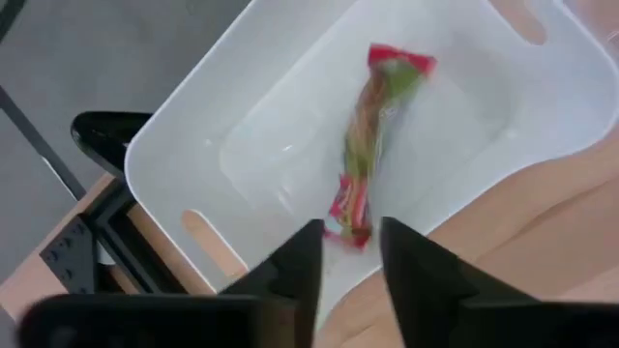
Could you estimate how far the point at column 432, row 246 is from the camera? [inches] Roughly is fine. Around 3in.
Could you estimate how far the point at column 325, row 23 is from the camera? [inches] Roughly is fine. Around 8in.
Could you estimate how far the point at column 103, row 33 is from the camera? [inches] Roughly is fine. Around 43in.
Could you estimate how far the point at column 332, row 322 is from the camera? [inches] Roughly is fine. Around 9in.
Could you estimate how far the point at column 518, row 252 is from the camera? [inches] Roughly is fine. Around 8in.
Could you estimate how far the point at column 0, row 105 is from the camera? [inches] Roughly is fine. Around 49in.
